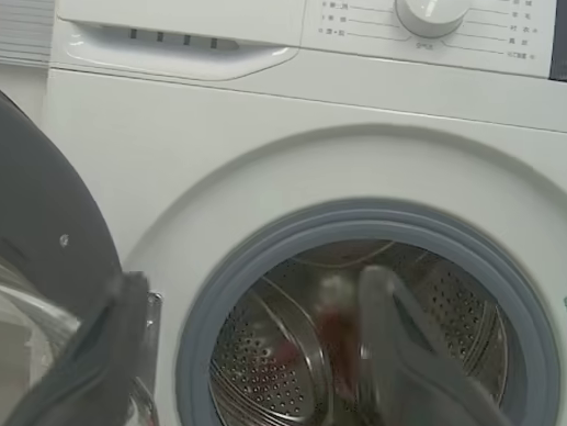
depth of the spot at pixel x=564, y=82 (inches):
16.4
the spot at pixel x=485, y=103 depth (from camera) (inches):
16.6
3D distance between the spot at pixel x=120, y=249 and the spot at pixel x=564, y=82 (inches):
14.6
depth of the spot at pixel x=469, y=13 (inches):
16.5
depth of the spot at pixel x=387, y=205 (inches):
17.6
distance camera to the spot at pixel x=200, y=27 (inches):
16.4
